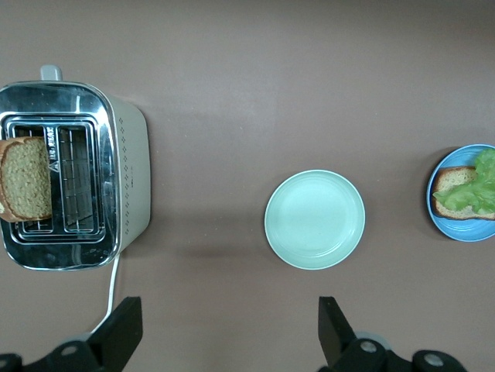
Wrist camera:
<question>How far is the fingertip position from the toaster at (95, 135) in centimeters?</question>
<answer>31.6 cm</answer>
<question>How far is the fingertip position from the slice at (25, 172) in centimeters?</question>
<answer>34.8 cm</answer>
